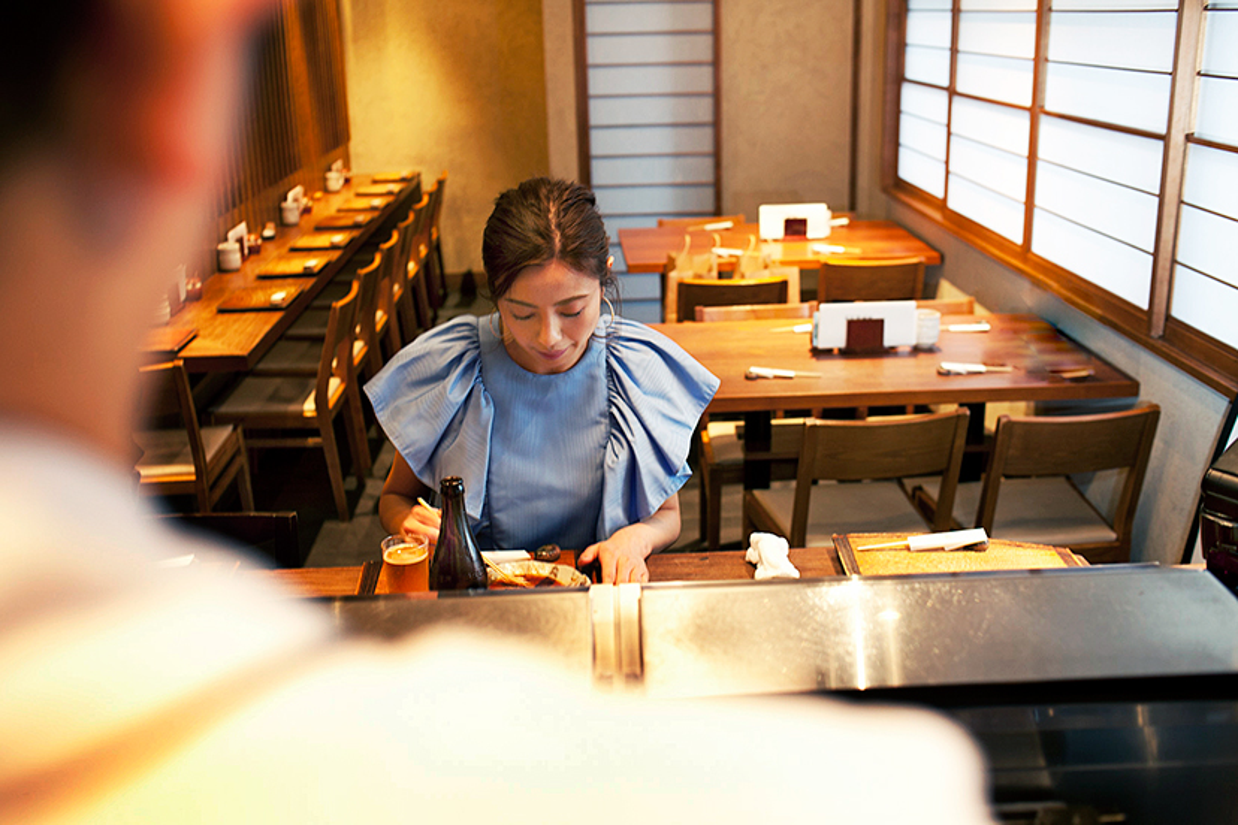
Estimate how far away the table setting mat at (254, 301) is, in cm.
414.5
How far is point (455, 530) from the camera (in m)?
1.372
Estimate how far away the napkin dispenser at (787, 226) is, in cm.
518.8
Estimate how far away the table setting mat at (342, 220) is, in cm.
594.3
